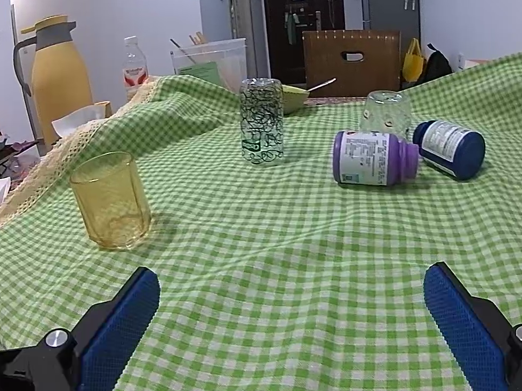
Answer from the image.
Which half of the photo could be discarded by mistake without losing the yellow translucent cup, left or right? right
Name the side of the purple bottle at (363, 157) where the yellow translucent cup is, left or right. left
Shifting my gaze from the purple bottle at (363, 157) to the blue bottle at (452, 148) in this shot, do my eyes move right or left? right
